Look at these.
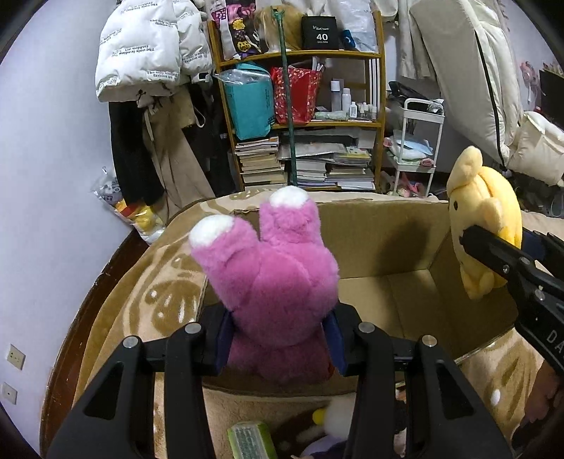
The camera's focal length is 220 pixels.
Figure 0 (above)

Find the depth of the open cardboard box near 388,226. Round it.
Approximately 19 centimetres
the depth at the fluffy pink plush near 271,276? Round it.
Approximately 8 centimetres
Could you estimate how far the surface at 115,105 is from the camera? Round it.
Approximately 56 centimetres
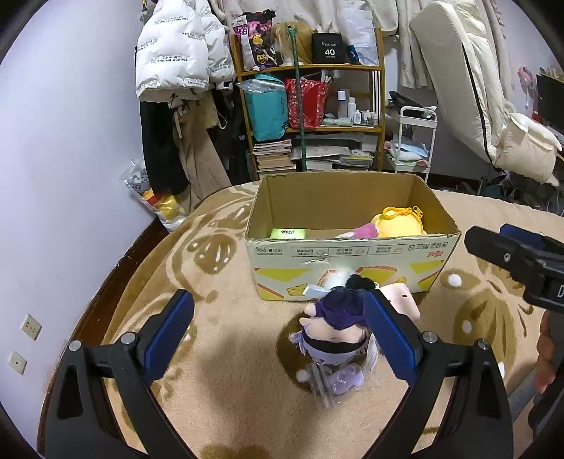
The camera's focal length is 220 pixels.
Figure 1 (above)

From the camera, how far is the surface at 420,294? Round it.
Approximately 25 centimetres
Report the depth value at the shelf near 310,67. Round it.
Approximately 77 centimetres
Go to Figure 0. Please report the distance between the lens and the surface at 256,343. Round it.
Approximately 9 centimetres
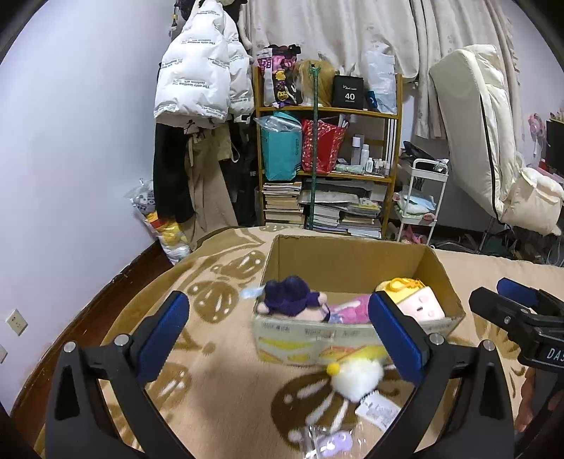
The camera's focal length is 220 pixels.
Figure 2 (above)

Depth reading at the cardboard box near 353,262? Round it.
Approximately 31 centimetres
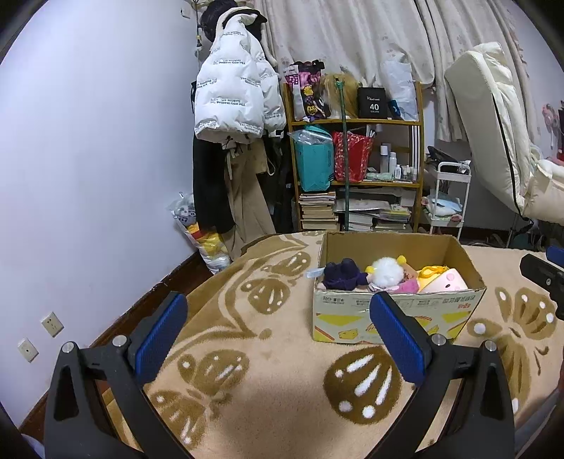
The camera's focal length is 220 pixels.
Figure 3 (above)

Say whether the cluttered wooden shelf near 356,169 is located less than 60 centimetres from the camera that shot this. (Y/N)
N
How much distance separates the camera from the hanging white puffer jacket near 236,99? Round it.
Approximately 70 centimetres
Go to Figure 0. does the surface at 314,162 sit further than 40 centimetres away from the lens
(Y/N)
Y
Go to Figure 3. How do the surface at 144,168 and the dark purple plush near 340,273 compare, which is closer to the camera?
The dark purple plush near 340,273
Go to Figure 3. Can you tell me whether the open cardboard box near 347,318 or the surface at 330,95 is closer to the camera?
The open cardboard box near 347,318
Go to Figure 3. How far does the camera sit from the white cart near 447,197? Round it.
Approximately 90 centimetres
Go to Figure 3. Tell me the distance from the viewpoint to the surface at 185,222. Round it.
Approximately 104 centimetres
